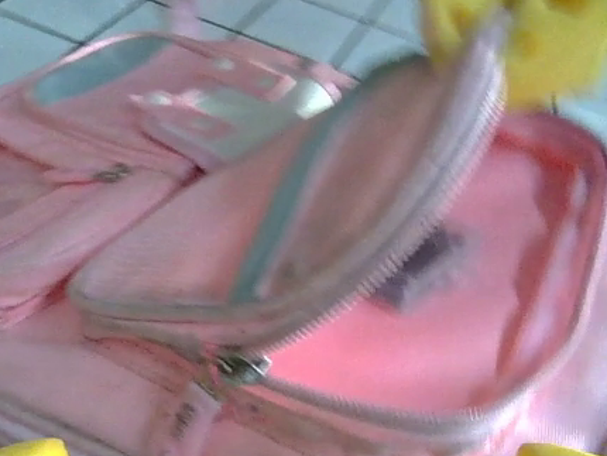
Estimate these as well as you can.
1. From the camera's point of view, how much farther is pixel (93, 81) than pixel (483, 99)? Report lengths in inches. Return JSON.
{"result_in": 8.9}
2. What's the camera's distance to pixel (593, 119)? Report lengths in inches. Return JSON.
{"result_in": 21.1}
3. i need the depth for pixel (446, 305)
Report lengths in inches. Return JSON.
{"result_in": 7.8}
